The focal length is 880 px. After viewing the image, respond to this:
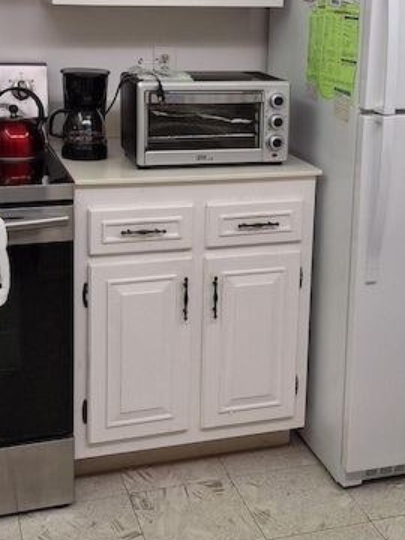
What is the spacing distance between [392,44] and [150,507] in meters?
1.49

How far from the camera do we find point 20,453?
2568 millimetres

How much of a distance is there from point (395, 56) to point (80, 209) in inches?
38.0

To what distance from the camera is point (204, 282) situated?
265 centimetres

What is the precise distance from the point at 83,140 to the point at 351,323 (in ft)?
3.20

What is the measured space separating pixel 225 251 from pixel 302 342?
412 millimetres

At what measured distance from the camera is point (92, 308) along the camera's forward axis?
2.56m

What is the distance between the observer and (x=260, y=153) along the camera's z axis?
8.79ft

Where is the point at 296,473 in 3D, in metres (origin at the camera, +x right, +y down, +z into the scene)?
(0.30, 0.63, 2.86)

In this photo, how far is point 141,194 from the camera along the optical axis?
8.28ft

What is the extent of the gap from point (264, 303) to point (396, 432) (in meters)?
0.55

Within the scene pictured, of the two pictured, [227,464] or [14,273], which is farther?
[227,464]

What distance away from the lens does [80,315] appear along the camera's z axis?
256 centimetres

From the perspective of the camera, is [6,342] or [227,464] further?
[227,464]

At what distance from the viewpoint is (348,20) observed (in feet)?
7.99

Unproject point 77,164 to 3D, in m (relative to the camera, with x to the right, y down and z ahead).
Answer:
(-0.38, -0.32, 2.67)

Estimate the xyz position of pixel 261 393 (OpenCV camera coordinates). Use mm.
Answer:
(186, 379, 2823)

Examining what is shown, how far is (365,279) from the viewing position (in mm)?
2555

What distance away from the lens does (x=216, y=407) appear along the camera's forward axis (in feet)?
9.15

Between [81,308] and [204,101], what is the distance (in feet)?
2.30
